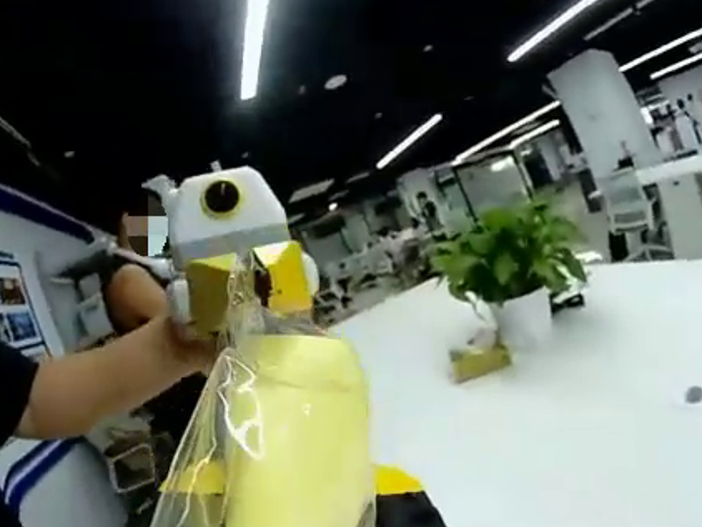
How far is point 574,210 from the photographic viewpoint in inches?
170.83

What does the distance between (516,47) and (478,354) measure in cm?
404.3

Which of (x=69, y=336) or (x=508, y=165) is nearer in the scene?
(x=69, y=336)

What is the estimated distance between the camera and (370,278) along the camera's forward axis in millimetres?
5521

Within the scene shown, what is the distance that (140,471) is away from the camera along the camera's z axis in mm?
1407

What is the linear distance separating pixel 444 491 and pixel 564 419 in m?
0.216

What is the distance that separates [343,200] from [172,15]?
4008mm

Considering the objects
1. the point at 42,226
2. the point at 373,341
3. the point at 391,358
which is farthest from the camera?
the point at 42,226

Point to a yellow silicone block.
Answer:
[298,494]

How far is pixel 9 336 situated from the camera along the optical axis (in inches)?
46.53

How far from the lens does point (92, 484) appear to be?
1.259 m

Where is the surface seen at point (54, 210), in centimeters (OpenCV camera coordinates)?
(-252.0, -56.3, 223.4)

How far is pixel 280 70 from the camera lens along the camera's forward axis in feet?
9.070

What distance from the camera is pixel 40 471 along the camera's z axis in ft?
3.093

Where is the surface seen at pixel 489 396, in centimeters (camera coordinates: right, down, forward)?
(27.2, 24.0, 59.8)

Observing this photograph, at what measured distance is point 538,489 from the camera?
32.6 centimetres

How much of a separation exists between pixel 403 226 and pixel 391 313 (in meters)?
3.953

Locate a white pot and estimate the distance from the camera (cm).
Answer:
(524, 321), 67.7 cm

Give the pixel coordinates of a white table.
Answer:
(588, 444)

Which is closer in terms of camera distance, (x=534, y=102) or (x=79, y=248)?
(x=79, y=248)
